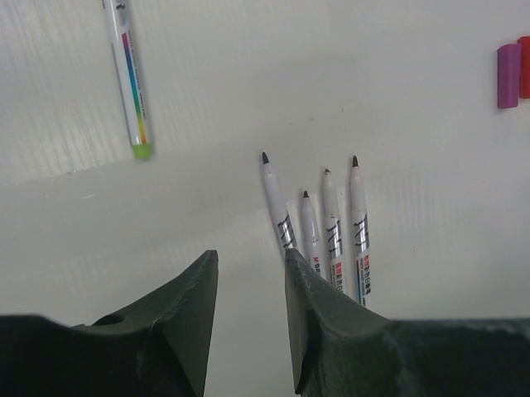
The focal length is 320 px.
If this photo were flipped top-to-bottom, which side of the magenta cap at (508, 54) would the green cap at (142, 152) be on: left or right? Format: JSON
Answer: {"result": "left"}
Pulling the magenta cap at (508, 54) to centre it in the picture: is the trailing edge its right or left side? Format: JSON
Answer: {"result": "right"}
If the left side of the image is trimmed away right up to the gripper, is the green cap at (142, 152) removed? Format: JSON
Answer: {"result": "yes"}
